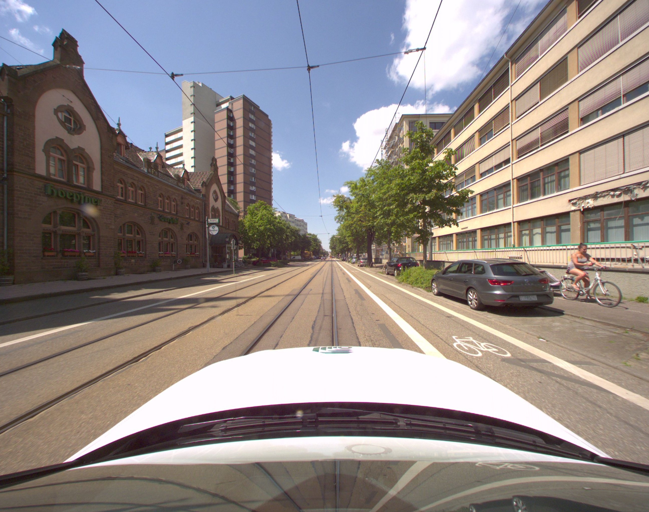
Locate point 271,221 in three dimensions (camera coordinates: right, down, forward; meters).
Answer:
(-9.36, -5.30, 39.68)

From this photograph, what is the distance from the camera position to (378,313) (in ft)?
20.9

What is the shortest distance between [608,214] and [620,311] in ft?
52.0

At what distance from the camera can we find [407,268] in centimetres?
1388

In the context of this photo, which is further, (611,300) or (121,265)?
(121,265)

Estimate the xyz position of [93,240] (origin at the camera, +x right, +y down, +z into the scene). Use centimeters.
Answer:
(-1463, -84, 1510)

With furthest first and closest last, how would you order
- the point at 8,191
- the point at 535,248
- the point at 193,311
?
the point at 535,248 > the point at 8,191 > the point at 193,311

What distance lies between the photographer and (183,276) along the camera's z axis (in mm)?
17933

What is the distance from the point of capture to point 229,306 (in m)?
7.55

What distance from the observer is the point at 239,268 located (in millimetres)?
29793

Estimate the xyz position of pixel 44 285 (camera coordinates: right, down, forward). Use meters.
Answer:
(-13.09, 1.42, 11.16)

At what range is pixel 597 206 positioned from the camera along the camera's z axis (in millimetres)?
16620

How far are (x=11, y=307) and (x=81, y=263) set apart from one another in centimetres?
718

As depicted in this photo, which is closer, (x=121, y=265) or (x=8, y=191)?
(x=8, y=191)

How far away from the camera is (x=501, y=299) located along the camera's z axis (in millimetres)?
6220

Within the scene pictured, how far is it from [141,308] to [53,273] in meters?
10.0

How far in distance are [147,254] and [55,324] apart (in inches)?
637

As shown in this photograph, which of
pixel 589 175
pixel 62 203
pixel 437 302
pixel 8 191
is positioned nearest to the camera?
pixel 437 302

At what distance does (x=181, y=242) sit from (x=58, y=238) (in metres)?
11.1

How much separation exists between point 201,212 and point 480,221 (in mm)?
33071

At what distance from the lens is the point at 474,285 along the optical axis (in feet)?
22.6

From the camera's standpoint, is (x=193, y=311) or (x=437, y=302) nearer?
(x=193, y=311)

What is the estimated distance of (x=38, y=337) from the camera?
15.7 feet
